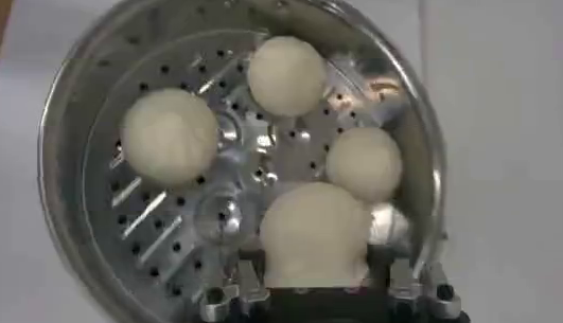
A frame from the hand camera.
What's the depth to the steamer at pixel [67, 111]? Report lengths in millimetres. Around 231 millimetres
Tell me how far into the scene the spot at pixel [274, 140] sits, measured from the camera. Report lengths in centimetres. Around 32.8 centimetres
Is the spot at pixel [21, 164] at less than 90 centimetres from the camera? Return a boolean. True
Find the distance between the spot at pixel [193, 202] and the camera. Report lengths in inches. Around 11.5 inches
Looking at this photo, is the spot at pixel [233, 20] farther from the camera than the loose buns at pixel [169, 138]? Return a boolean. True
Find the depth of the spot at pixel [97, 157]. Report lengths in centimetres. Around 28.0 centimetres
